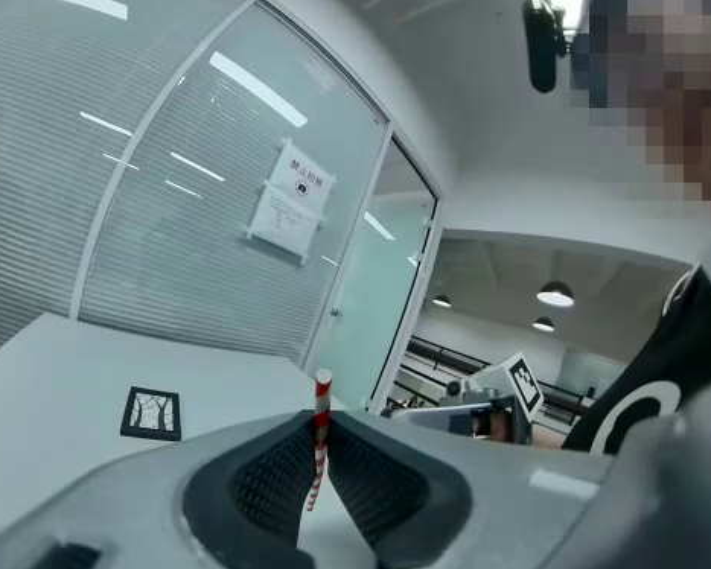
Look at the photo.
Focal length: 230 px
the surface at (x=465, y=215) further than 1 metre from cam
yes
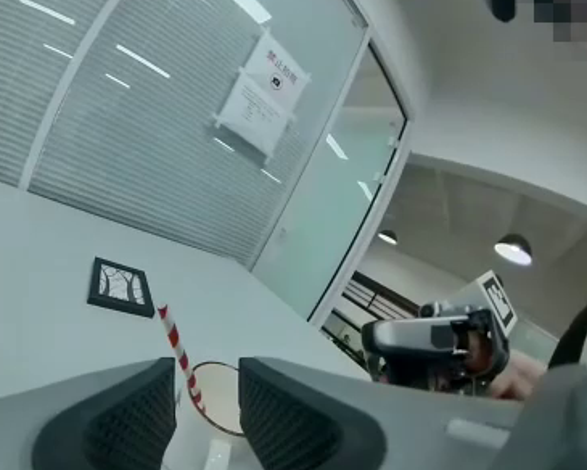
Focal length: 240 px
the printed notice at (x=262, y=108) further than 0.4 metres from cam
yes
